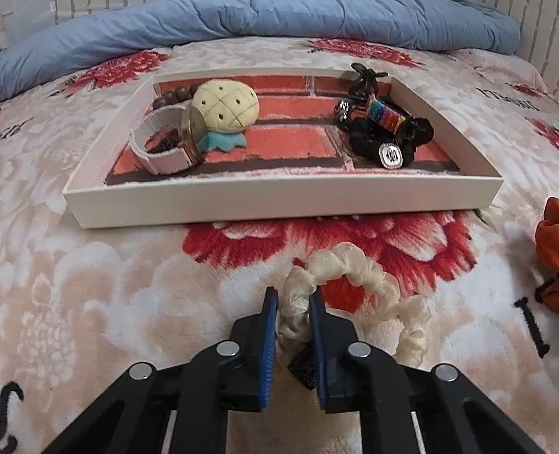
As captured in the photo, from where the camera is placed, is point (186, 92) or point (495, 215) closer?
point (495, 215)

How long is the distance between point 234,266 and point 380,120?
0.603 ft

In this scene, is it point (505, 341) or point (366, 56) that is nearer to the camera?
point (505, 341)

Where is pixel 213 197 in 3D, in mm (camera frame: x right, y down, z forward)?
(-38, -17, 160)

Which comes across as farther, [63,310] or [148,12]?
[148,12]

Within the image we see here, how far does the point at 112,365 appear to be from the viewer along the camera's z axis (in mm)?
114

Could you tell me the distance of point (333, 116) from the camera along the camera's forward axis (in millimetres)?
291

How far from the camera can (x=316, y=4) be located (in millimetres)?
594

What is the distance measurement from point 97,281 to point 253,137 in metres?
0.18

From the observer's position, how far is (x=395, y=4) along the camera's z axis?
621 mm

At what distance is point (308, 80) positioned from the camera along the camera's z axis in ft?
1.10

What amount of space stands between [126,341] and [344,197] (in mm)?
151

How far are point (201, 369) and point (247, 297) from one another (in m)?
0.08

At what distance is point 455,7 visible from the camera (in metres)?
0.60

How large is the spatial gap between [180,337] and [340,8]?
837mm

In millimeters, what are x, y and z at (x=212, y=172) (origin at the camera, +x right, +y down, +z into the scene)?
(-52, -42, 212)

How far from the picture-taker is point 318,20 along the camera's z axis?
60.1cm

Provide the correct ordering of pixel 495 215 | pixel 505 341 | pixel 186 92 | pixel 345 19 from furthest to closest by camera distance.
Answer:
pixel 345 19 > pixel 186 92 > pixel 495 215 > pixel 505 341

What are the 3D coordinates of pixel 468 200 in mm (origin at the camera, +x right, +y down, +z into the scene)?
(149, -21, 189)

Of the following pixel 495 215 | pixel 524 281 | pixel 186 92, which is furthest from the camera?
pixel 186 92

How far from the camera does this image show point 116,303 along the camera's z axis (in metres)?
0.14

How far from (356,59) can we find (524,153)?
0.35m

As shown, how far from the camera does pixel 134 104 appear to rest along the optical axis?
25.9cm
